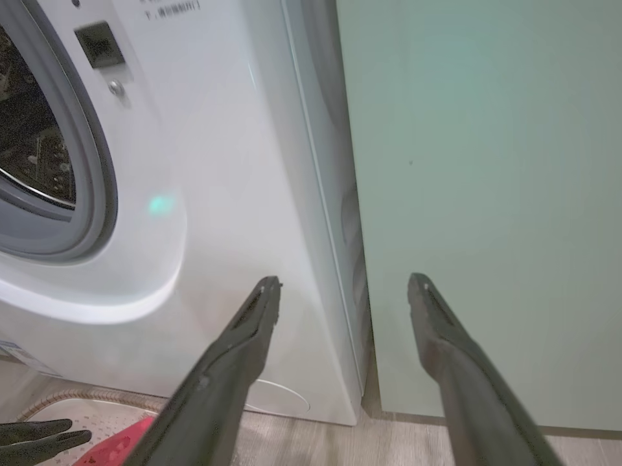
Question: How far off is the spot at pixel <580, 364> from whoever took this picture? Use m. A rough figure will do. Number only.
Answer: 0.24

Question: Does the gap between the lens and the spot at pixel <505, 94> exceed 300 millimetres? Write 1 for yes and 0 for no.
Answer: 0

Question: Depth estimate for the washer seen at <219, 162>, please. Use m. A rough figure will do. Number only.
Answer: 0.19

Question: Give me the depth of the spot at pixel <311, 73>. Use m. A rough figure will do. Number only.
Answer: 0.19

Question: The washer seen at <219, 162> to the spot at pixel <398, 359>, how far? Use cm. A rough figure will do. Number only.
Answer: 23

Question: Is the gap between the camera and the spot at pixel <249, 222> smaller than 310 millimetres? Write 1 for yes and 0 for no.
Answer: 1

